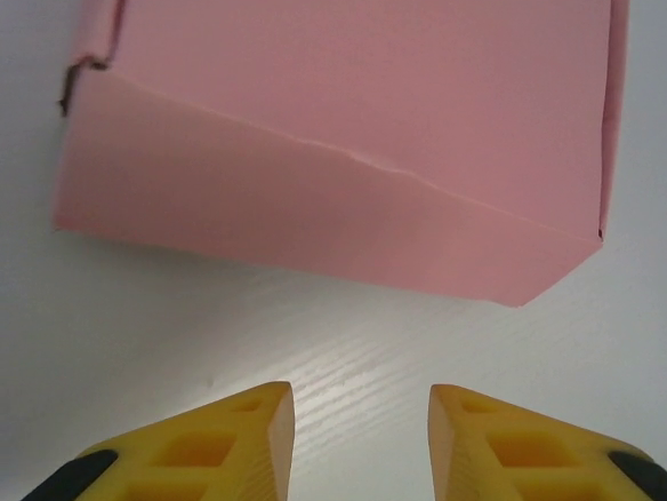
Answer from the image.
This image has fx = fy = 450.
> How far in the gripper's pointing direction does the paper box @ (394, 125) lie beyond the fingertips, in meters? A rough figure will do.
Approx. 0.03m.
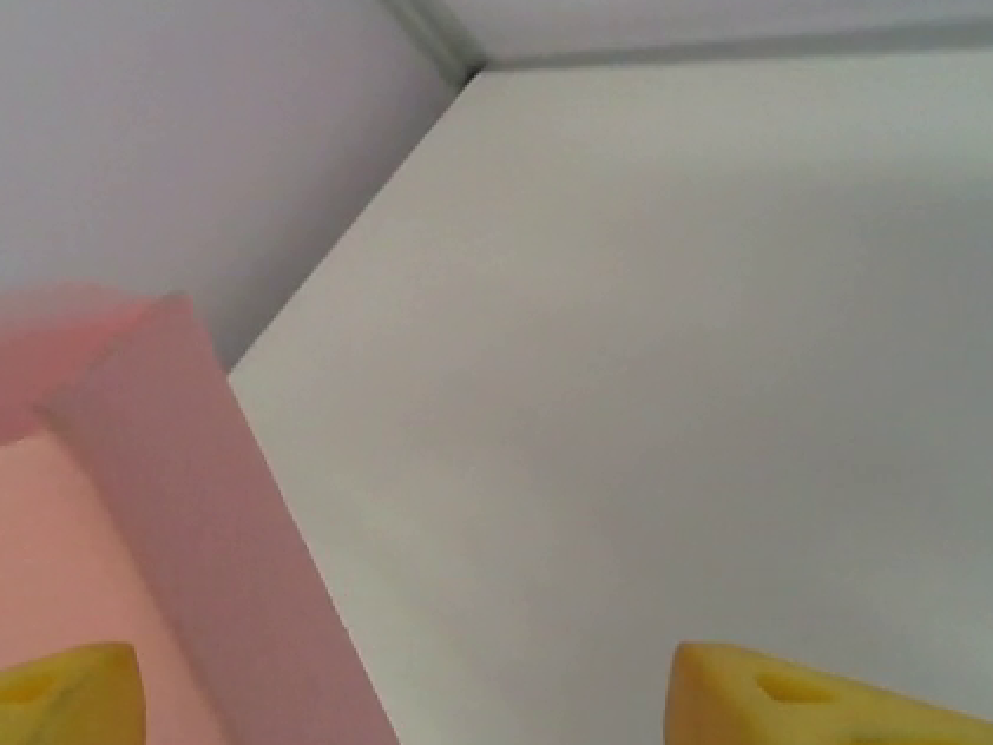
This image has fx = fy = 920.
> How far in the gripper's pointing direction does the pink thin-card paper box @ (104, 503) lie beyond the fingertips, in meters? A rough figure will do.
Approx. 0.04m.
